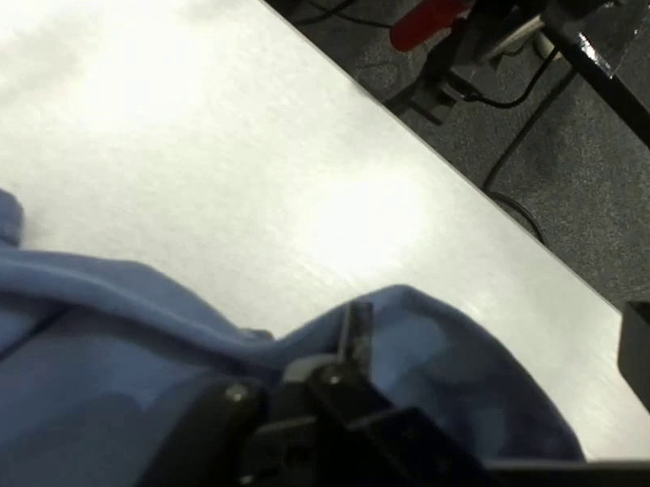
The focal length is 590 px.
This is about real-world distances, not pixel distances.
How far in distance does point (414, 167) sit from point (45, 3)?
0.523 feet

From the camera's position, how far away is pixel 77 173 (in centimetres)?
22.7

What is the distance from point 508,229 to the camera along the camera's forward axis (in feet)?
0.953

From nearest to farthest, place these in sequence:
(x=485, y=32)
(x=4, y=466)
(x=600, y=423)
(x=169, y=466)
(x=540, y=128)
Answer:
(x=169, y=466), (x=4, y=466), (x=485, y=32), (x=600, y=423), (x=540, y=128)

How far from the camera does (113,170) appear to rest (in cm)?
23.2

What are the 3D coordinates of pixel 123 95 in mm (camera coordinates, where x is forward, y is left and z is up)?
(235, 76, 56)

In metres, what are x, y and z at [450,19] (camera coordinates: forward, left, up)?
(0.345, -0.074, 0.132)

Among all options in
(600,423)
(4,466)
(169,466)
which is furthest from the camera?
(600,423)

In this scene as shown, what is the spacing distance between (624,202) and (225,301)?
1.262 meters

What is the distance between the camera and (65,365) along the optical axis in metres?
0.180

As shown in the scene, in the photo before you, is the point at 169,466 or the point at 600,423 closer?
the point at 169,466

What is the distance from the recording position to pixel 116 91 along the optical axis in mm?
235

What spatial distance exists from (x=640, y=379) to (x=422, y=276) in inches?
5.27

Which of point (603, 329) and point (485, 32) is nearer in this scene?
point (485, 32)

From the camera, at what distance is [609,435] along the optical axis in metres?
0.300

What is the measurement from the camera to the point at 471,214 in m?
0.284

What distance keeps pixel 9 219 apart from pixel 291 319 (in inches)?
4.24

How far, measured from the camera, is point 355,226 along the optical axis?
0.862ft

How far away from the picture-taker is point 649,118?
10.19 inches

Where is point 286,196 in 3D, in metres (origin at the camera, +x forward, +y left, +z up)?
(0.254, 0.016, 0.020)

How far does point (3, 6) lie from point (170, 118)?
66mm

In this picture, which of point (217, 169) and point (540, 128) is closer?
point (217, 169)

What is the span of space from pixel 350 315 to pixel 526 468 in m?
0.067
